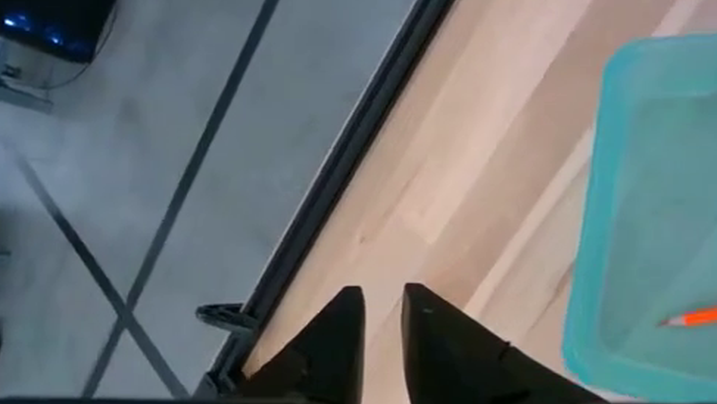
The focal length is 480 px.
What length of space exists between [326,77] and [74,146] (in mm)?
1642

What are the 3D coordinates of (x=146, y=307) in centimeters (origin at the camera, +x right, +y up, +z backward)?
(-88.2, -43.7, -191.1)

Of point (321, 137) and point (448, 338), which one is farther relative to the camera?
point (321, 137)

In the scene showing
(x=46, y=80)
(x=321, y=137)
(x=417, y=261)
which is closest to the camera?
(x=417, y=261)

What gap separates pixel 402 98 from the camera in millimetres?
428

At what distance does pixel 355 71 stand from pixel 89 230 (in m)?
1.591

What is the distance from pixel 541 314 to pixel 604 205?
3.33 inches

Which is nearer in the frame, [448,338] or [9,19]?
[448,338]

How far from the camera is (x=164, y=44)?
2.139m

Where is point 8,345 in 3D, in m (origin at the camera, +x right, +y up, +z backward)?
(-1.984, -0.809, -2.533)

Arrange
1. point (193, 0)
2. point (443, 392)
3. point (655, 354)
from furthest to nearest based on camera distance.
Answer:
point (193, 0) > point (655, 354) > point (443, 392)

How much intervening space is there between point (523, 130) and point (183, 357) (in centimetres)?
170.5

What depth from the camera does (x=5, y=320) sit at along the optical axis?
2596 mm

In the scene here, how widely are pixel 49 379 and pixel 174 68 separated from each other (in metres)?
1.662

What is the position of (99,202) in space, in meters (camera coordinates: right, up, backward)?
(-1.252, -0.003, -2.235)

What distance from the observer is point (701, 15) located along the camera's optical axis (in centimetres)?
31.8

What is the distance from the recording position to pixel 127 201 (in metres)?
2.112

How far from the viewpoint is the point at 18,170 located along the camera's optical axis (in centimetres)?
278.6

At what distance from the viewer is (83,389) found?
207.3cm

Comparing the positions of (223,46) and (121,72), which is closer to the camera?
(223,46)

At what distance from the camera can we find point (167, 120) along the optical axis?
2.037 m

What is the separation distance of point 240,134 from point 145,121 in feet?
2.126

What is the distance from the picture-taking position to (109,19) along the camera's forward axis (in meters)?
2.436
